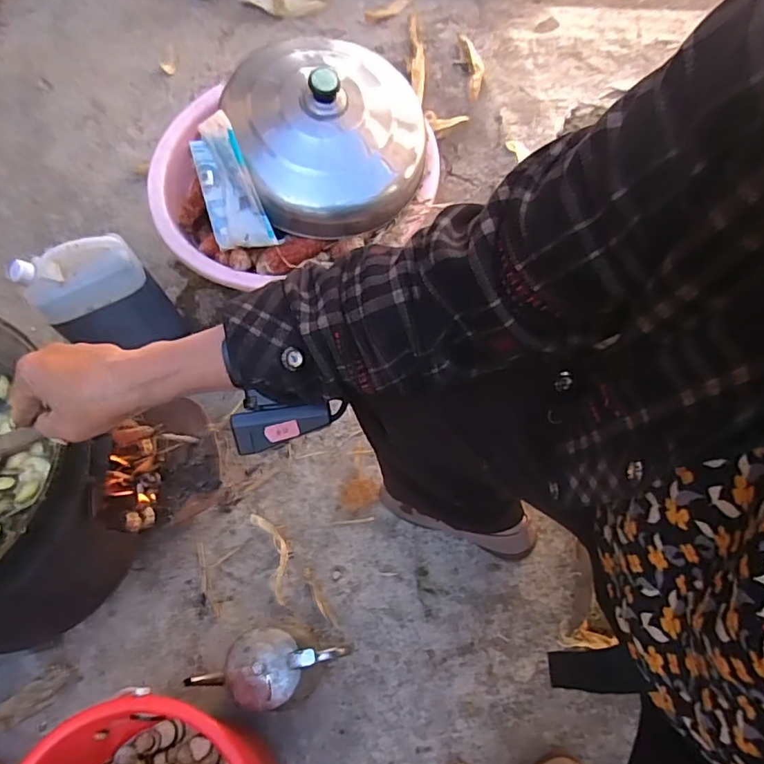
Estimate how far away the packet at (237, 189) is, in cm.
75.5
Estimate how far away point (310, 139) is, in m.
0.705
